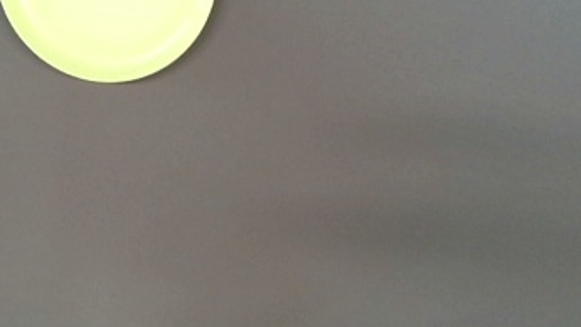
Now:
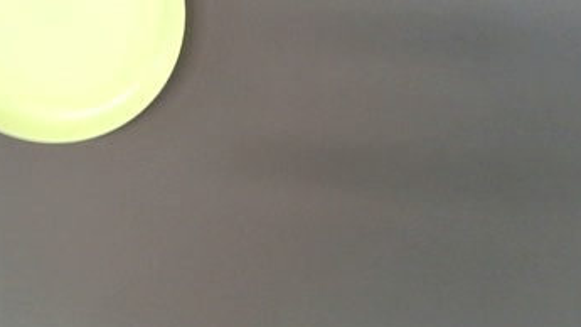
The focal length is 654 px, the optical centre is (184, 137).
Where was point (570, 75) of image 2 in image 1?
[536, 35]
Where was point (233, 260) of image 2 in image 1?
[253, 198]
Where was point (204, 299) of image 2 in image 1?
[227, 234]
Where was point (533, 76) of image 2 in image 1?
[505, 36]
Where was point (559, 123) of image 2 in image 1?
[530, 78]
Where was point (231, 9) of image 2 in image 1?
out of view
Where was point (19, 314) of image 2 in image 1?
[66, 246]
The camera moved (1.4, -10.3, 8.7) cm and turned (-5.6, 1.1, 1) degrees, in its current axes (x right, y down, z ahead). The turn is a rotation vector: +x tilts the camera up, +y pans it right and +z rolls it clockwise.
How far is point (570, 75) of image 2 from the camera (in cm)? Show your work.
Same point in image 1: (536, 35)
Lens distortion: small
With the camera's turn undone = (536, 35) rotated by (5.6, -1.1, -1) degrees = (525, -36)
Parallax in y = -36 − 75 = -111 px
Pixels from centre = -36 − 137 = -173 px
Depth = (focal length × move down − pixels from centre × move ahead) / parallax = (654 × (-10.3) − (-173) × 8.7) / (-111) = (-6736.2 − (-1505.1)) / (-111) = -5231.1 / (-111) = 47.1 cm
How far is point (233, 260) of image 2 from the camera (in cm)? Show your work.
Same point in image 1: (253, 198)
Lens distortion: small
With the camera's turn undone = (253, 198) rotated by (5.6, -1.1, -1) degrees = (241, 133)
Parallax in y = 133 − 260 = -127 px
Pixels from centre = 133 − 137 = -4 px
Depth = (focal length × move down − pixels from centre × move ahead) / parallax = (654 × (-10.3) − (-4) × 8.7) / (-127) = (-6736.2 − (-34.8)) / (-127) = -6701.4 / (-127) = 52.8 cm
